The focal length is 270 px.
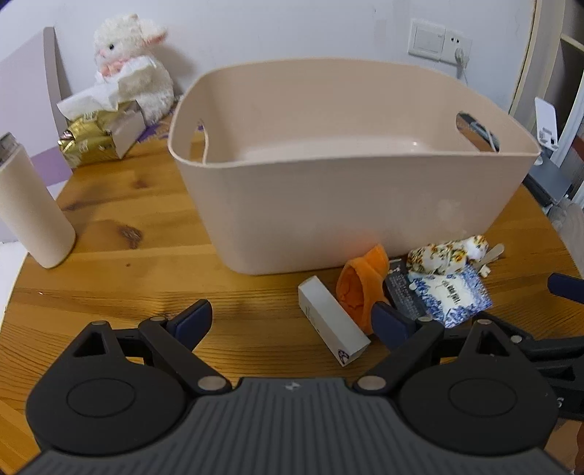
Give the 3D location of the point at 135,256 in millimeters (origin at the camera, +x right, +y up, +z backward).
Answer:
(-155, -18, -235)

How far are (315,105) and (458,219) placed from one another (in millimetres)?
208

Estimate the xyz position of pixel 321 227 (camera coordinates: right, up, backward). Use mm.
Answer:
(17, 7, -165)

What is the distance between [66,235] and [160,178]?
14.2 cm

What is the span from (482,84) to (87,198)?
2.940 ft

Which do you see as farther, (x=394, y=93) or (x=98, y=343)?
(x=394, y=93)

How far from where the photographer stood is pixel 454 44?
42.8 centimetres

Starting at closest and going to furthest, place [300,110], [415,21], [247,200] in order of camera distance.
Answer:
[247,200] < [300,110] < [415,21]

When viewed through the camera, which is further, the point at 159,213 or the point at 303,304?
the point at 159,213

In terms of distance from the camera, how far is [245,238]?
0.169m

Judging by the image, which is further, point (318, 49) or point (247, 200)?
point (318, 49)

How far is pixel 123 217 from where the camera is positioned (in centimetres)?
27.0

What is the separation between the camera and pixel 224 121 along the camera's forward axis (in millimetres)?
282

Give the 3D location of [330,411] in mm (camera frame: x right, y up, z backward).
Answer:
(8, -38, -50)

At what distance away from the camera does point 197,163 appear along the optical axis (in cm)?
12.2

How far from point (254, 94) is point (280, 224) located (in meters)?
0.194

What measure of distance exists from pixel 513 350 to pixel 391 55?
0.618 metres

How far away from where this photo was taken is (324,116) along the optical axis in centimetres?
30.8

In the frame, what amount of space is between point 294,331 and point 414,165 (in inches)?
5.42

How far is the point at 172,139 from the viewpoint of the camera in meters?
0.141

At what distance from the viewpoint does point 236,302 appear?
0.206 m

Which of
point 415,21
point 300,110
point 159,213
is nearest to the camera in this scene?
point 159,213

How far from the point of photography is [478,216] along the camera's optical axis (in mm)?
191
